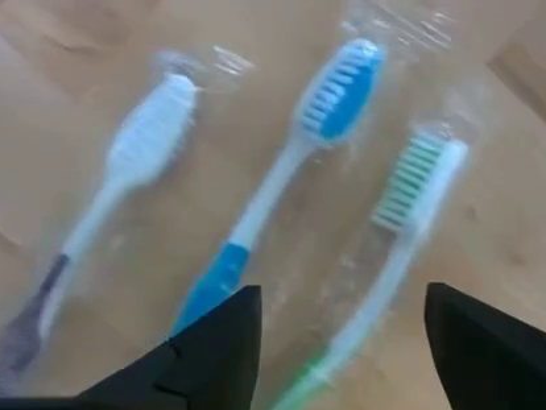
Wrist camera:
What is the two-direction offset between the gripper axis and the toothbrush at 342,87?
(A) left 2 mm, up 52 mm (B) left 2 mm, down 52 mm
(A)
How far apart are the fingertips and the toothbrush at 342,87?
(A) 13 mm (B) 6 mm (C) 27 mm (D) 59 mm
(D)
